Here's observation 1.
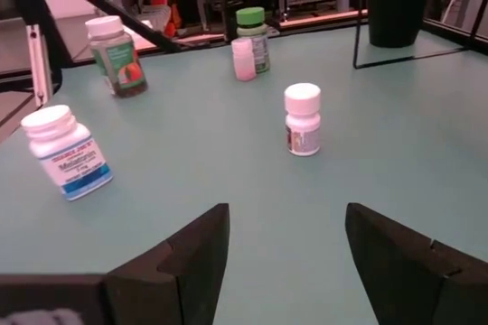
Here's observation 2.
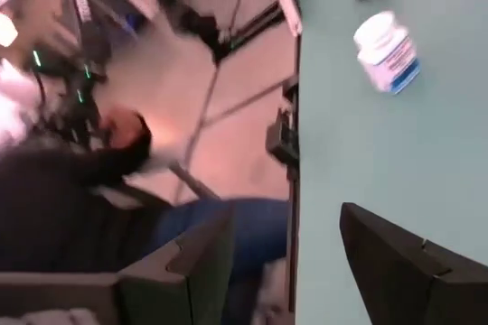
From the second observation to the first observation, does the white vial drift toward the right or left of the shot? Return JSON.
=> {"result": "left"}
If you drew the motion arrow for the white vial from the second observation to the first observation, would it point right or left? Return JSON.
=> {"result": "left"}
